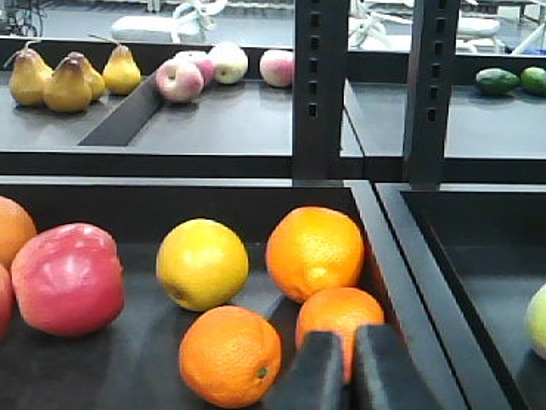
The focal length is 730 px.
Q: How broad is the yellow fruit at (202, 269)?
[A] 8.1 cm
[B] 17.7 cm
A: [A] 8.1 cm
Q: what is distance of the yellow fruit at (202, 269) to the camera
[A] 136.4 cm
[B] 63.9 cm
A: [B] 63.9 cm
